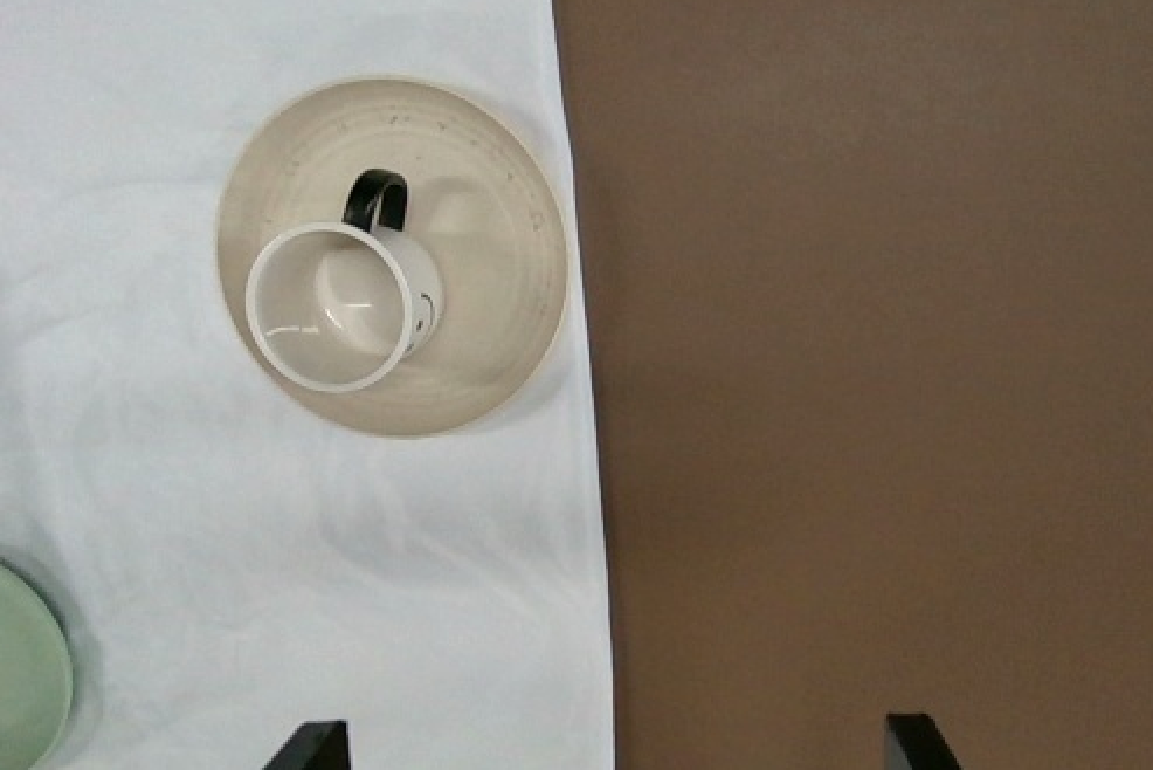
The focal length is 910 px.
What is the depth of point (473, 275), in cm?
56.2
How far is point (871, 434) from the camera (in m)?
0.585
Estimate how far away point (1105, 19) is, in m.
0.534
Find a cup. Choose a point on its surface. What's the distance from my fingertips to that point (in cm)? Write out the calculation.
Where the fingertips would meet: pixel (619, 733), depth ≈ 16.4 cm
Cup: pixel (342, 293), depth ≈ 56.2 cm
Ahead = object depth - fingertip depth = 56.2 - 16.4 = 39.8 cm
Right of the fingertips ≈ -19.9 cm
Down from the fingertips ≈ -12.8 cm
Total distance = √(ahead² + right² + down²) = √(39.8² + (-19.9)² + (-12.8)²) = 46.3 cm
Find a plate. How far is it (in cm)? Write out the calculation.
Location: (482, 211)
Opposite edges: (392, 78), (392, 434)
Size in the image = 434 - 78 = 356 px
Physical size ≈ 21.5 cm
Depth = focal length × physical size / size in the image = 910 × 21.5 / 356 = 55.0 cm
